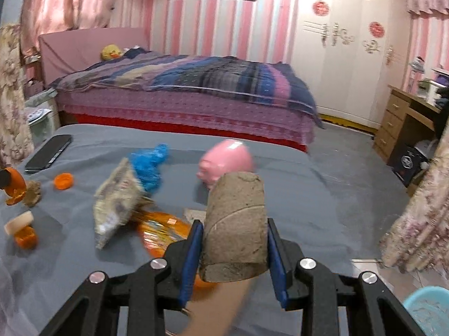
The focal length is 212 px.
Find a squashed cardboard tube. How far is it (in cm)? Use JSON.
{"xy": [236, 222], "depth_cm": 10.5}
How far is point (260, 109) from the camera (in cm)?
115.1
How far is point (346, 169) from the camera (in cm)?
148.4
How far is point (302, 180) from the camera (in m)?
0.397
